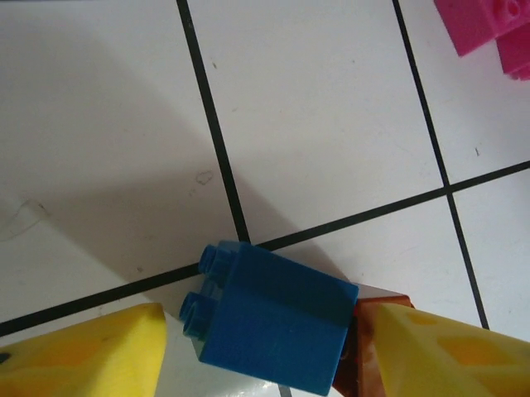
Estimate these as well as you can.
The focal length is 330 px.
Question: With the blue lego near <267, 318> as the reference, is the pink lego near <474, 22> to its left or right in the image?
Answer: right

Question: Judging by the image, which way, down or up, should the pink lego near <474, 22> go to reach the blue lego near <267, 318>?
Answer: down

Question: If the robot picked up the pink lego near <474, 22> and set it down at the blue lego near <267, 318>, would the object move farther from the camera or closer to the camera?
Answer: closer

